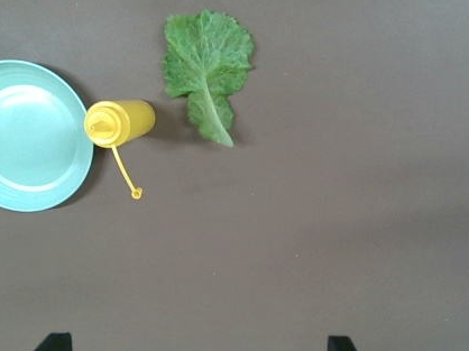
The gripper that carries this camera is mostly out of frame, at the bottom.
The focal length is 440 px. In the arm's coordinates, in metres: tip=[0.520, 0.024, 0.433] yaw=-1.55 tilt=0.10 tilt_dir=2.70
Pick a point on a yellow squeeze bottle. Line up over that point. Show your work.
Yellow squeeze bottle: pixel (113, 123)
Spot straight below the gripper: (235, 167)
Gap right in the image ≈ -0.115 m
Gap up in the image ≈ 0.069 m
Image right, in the arm's axes = (cos(yaw), sin(yaw)) = (cos(-1.55), sin(-1.55)) = (0.021, -1.000)
Image up, in the arm's axes = (-sin(yaw), cos(yaw)) = (1.000, 0.021)
Move = gap right × image right + gap up × image up = -0.115 × (0.021, -1.000) + 0.069 × (1.000, 0.021) = (0.067, 0.116) m
New position = tip + move = (0.520, 0.024) + (0.067, 0.116) = (0.587, 0.140) m
Distance to move = √(0.067² + 0.116²) = 0.134 m
Lined up before moving (within 0.02 m)? 0.134 ≥ 0.02, so no
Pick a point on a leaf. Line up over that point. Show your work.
Leaf: pixel (205, 62)
Spot straight below the gripper: (235, 167)
Gap right in the image ≈ -0.034 m
Gap up in the image ≈ 0.137 m
Image right, in the arm's axes = (cos(yaw), sin(yaw)) = (cos(-1.55), sin(-1.55)) = (0.021, -1.000)
Image up, in the arm's axes = (-sin(yaw), cos(yaw)) = (1.000, 0.021)
Move = gap right × image right + gap up × image up = -0.034 × (0.021, -1.000) + 0.137 × (1.000, 0.021) = (0.136, 0.037) m
New position = tip + move = (0.520, 0.024) + (0.136, 0.037) = (0.656, 0.061) m
Distance to move = √(0.136² + 0.037²) = 0.141 m
Lined up before moving (within 0.02 m)? 0.141 ≥ 0.02, so no
